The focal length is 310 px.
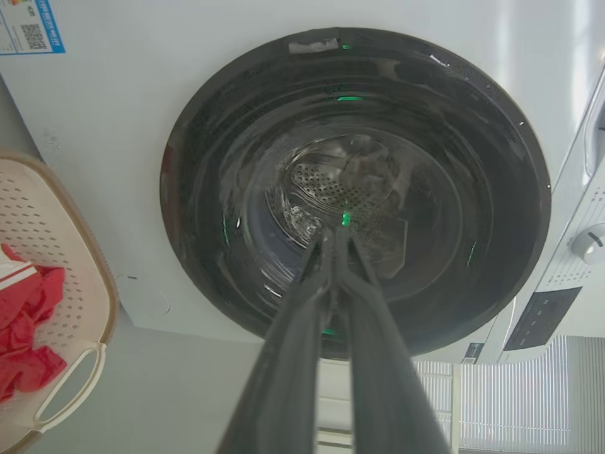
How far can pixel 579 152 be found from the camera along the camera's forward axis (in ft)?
1.07

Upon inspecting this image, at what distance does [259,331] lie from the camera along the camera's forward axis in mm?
530

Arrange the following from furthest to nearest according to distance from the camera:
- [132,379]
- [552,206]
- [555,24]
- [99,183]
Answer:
[132,379] > [99,183] > [552,206] > [555,24]

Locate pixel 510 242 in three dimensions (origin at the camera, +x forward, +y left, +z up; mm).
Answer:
(367, -266, -20)

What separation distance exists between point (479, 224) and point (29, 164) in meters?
0.54

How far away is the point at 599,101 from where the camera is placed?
291 millimetres

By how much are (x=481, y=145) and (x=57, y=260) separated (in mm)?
582

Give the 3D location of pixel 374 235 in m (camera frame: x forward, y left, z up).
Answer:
(0.490, -0.116, -0.013)

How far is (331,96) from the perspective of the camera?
1.098 ft

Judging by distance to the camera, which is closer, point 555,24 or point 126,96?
point 555,24

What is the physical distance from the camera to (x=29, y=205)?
41.8cm

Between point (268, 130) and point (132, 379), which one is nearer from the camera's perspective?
point (268, 130)

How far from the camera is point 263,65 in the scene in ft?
1.05

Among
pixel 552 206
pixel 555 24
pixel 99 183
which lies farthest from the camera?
pixel 99 183

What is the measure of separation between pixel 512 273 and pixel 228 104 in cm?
41.6

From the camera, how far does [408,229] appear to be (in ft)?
1.51

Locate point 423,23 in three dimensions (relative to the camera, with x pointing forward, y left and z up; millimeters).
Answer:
(293, -122, 209)

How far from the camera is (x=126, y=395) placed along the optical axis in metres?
0.73

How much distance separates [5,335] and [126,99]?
335mm

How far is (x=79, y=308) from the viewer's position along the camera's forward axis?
0.50m

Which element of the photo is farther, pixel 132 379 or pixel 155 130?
pixel 132 379

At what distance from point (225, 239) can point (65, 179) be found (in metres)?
0.28

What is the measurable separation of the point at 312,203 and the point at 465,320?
0.967 ft
